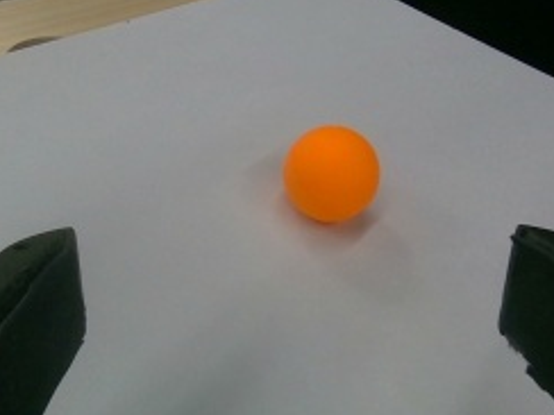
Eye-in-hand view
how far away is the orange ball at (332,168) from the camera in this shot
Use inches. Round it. 8 in or so.
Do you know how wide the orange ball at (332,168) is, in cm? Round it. I'd say 4 cm.
